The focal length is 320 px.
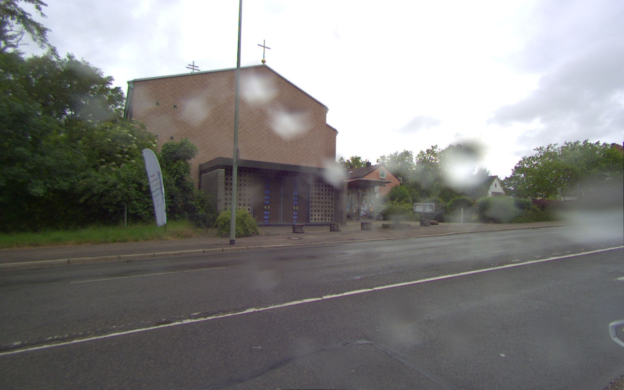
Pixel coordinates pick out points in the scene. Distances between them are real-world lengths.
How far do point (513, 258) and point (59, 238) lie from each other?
14148 millimetres

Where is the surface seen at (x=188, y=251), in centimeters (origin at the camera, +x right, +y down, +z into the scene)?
(-402, 166, 1020)

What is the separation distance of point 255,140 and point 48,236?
15814mm

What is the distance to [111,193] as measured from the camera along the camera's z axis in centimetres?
1412

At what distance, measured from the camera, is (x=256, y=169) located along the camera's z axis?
840 inches

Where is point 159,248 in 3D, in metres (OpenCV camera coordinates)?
(-4.92, 1.56, 10.18)

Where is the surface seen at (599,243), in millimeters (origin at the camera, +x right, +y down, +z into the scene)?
(9692, 1510, 10879)

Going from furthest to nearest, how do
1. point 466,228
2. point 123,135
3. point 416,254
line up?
point 466,228
point 123,135
point 416,254

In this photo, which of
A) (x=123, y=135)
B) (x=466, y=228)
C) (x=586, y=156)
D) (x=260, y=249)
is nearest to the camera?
(x=260, y=249)

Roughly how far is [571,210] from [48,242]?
40577 mm

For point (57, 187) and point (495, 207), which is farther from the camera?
point (495, 207)

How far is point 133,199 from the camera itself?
46.9 ft

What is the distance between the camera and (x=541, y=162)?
5264 centimetres

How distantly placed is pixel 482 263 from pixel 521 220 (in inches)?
868

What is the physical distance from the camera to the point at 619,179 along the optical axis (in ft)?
156

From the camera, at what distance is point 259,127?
25.3 m

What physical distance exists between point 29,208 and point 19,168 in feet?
12.1

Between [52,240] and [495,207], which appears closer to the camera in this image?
[52,240]

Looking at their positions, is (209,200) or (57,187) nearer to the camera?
(57,187)

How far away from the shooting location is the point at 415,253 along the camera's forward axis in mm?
9101

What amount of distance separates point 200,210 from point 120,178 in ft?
14.2

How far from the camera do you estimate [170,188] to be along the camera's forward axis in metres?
16.1

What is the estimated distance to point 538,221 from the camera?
23.3 metres
